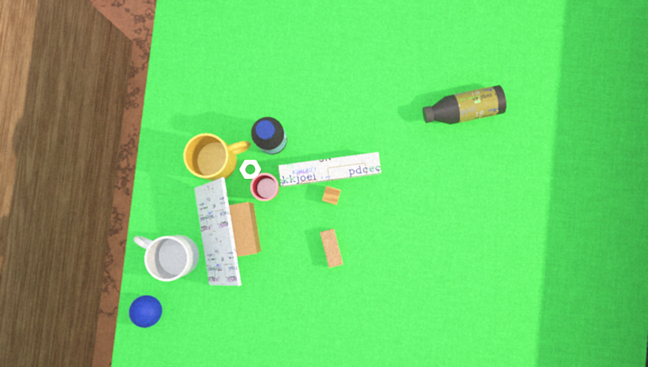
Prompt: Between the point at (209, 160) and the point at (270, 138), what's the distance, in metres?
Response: 0.164

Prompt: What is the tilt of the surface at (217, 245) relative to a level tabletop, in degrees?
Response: 56

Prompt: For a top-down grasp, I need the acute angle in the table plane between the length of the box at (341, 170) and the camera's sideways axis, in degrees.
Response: 8

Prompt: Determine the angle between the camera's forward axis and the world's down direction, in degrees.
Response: 3

